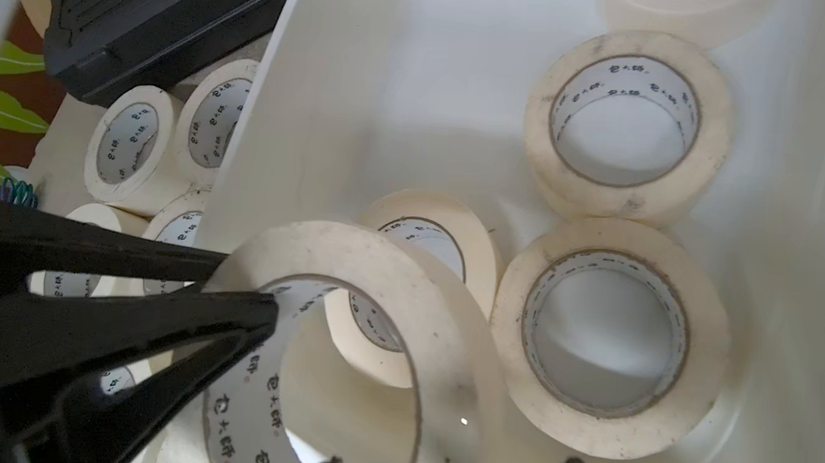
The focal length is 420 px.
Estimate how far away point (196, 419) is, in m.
0.143
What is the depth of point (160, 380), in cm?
12.9
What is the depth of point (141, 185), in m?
0.379
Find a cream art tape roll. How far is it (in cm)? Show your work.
Location: (631, 429)
Endpoints: (522, 411), (696, 265)
Size in the image = sqrt((696 - 522)^2 + (411 - 265)^2) = 227 px
True size ≈ 11.2 cm
Distance from the camera = focal length * true size / size in the image = 420 * 11.2 / 227 = 20.7 cm
